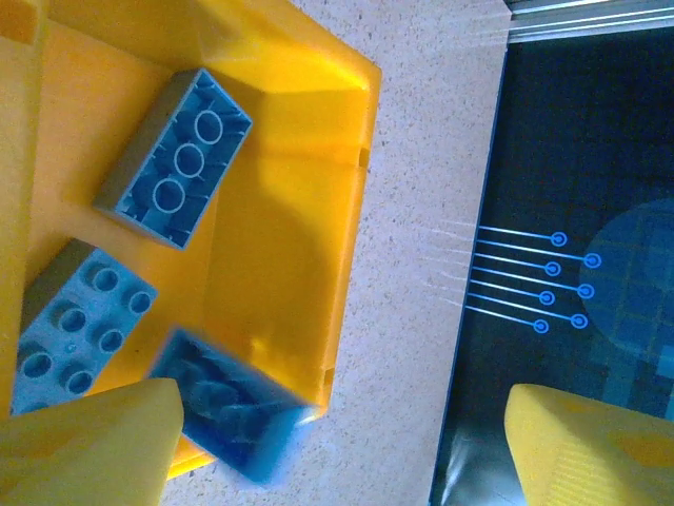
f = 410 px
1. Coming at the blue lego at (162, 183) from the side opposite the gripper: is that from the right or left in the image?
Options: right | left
left
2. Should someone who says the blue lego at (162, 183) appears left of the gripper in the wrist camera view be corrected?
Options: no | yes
no
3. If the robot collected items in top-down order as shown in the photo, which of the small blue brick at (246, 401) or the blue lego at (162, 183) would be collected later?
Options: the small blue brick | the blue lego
the small blue brick
